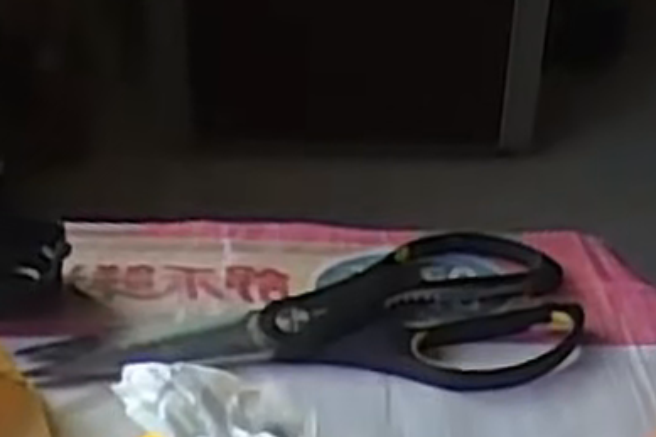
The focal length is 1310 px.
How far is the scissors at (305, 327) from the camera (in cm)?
54.7
